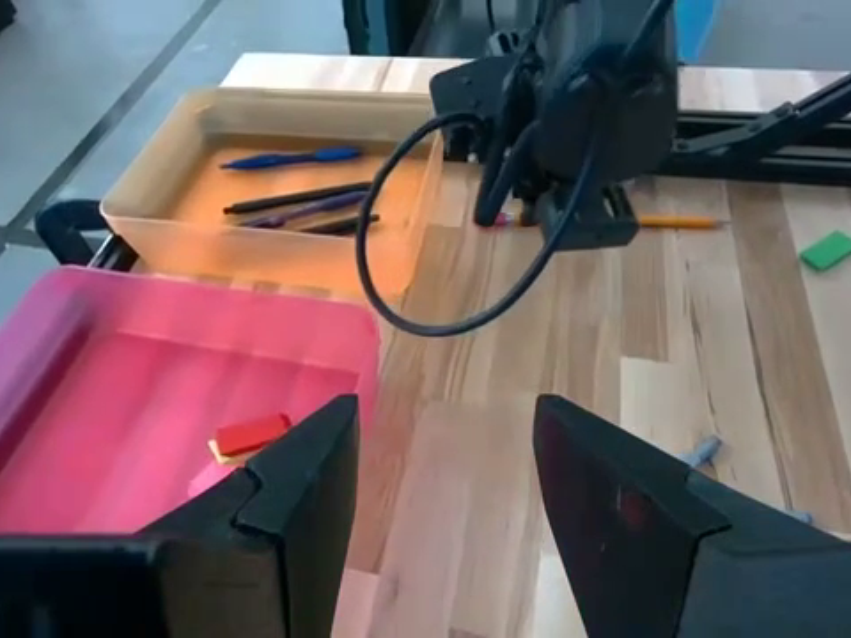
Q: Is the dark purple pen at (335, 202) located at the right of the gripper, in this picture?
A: No.
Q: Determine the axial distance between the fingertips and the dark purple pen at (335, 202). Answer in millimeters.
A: 426
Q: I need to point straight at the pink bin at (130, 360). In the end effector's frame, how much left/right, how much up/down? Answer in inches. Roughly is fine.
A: 9 to the left and 5 down
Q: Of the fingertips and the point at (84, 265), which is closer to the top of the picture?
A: The point at (84, 265).
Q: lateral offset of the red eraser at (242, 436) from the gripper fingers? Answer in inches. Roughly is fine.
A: 5 to the left
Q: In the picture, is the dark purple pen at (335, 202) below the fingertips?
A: No.
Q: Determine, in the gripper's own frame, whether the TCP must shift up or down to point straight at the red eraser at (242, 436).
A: down
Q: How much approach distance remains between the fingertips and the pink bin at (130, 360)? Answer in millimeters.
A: 305
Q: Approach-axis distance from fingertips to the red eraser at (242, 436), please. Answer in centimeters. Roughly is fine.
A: 22
